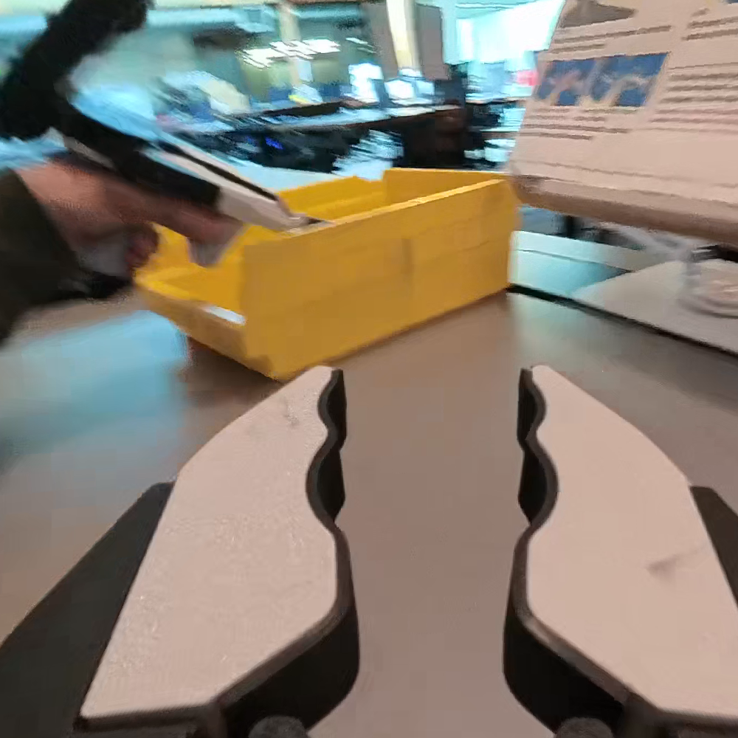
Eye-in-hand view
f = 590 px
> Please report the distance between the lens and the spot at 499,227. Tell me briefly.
Approximately 53.4 cm.
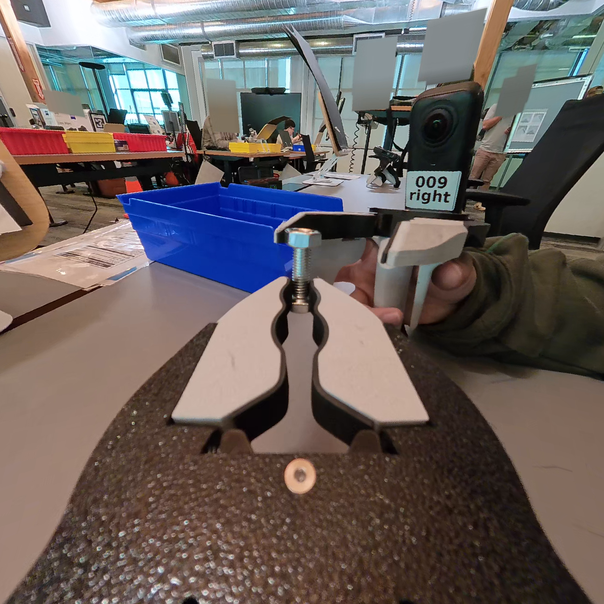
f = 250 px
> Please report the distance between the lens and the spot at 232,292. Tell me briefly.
Approximately 35.3 cm.
